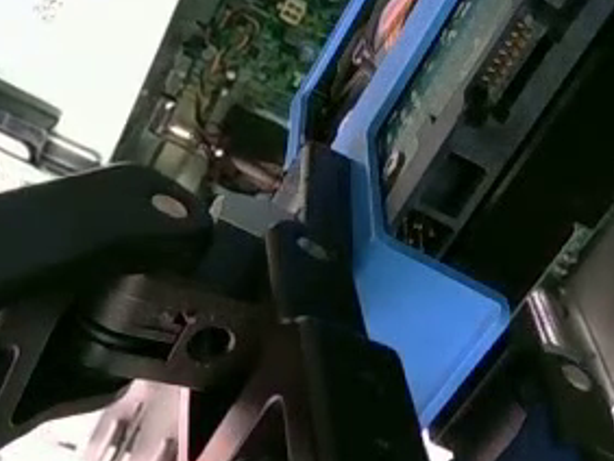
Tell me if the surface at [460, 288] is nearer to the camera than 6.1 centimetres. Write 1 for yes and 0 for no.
0
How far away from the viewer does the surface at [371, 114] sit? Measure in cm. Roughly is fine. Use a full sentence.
The distance between the lens and the surface at [371, 114] is 16 centimetres.
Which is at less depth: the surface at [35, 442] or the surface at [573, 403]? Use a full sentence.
Depth-wise, of the surface at [35, 442] and the surface at [573, 403], the nearer is the surface at [573, 403].
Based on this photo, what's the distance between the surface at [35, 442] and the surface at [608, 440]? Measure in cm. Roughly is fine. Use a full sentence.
The distance from the surface at [35, 442] to the surface at [608, 440] is 55 centimetres.
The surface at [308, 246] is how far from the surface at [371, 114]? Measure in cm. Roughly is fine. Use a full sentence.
Taking depth into account, the surface at [371, 114] and the surface at [308, 246] are 5 centimetres apart.
